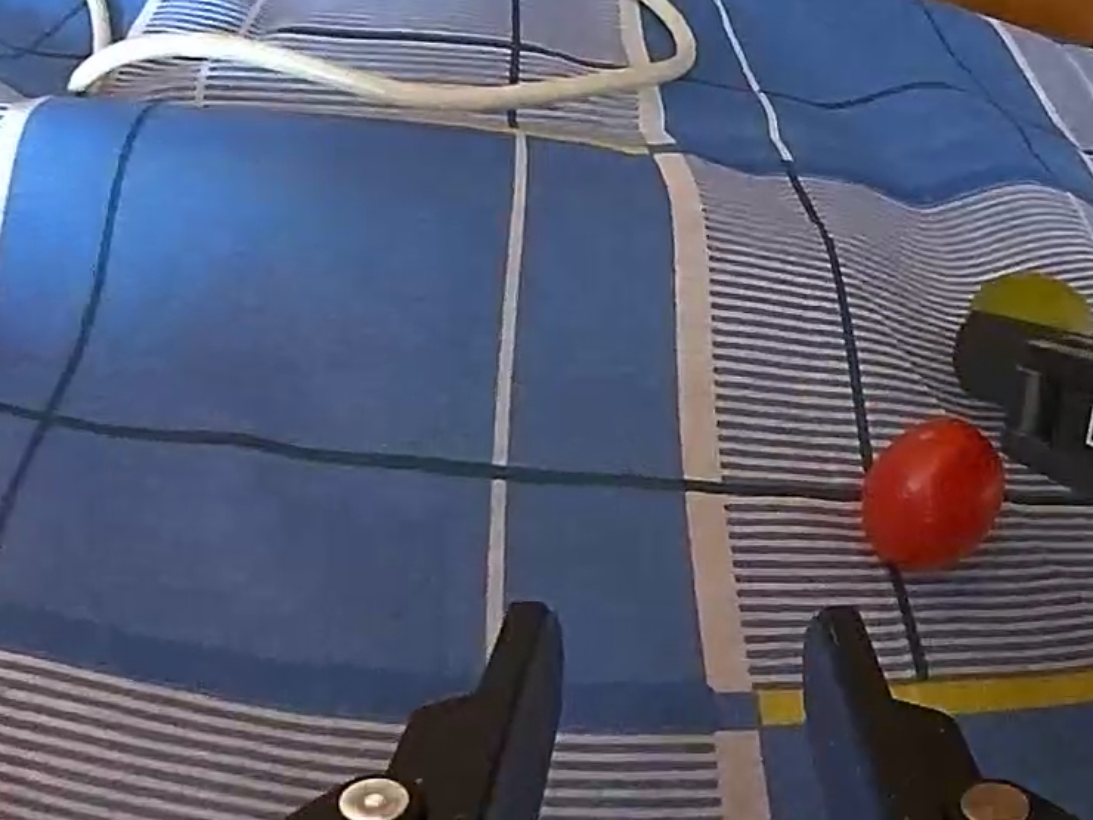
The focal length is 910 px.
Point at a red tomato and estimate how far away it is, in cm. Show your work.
Location: (935, 491)
Edges: (875, 554), (988, 441)
Span in the image = sqrt((988 - 875)^2 + (554 - 441)^2) = 160 px
Real span ≈ 3.0 cm
Distance = focal length * real span / span in the image = 910 * 3.0 / 160 = 17.1 cm
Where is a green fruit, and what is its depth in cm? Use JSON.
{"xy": [1025, 297], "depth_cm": 20.1}
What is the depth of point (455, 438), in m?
0.166
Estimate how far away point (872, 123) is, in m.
0.276
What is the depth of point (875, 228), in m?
0.234
